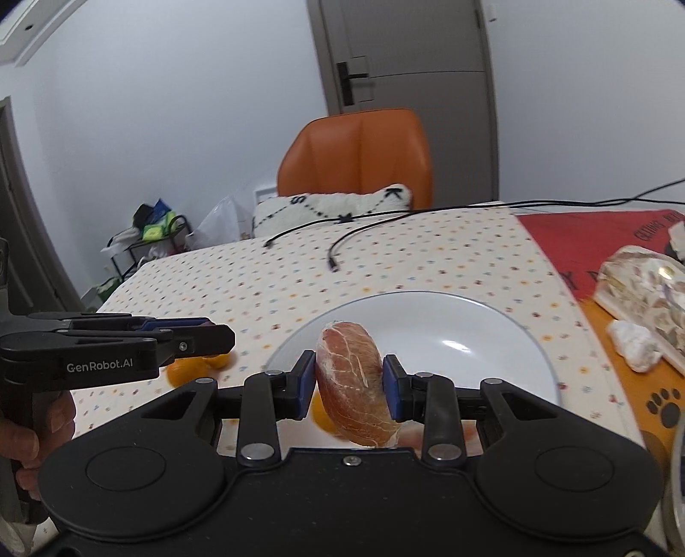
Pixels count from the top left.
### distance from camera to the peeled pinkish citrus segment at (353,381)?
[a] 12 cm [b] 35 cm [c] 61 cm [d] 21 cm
a

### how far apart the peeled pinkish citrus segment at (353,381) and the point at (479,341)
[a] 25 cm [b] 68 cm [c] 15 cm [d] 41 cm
c

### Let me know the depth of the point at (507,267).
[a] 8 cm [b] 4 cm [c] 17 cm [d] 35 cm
d

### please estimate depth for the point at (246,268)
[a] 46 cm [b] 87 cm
a

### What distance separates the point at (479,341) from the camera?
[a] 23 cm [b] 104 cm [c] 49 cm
a

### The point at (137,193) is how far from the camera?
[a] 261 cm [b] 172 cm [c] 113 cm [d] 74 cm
b

